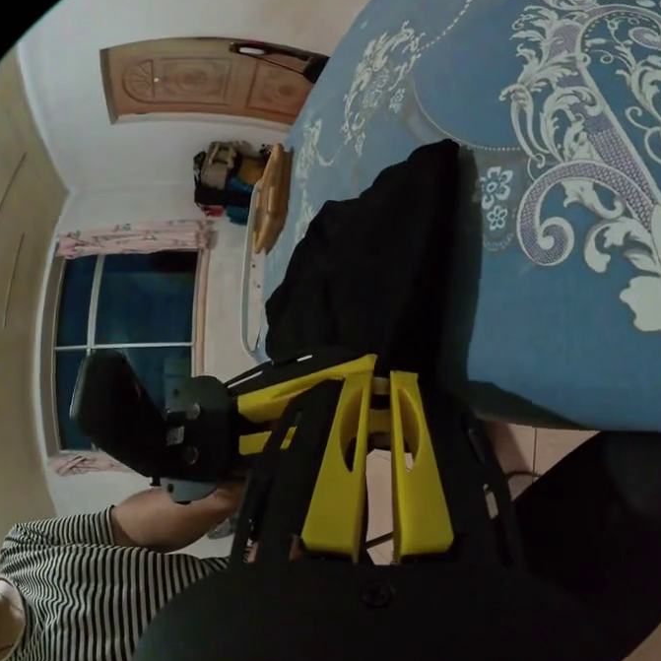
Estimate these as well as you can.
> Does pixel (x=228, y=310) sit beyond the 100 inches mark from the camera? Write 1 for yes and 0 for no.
1
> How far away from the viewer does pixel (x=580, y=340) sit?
7.4 inches, roughly.
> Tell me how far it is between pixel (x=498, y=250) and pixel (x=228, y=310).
207.0 inches
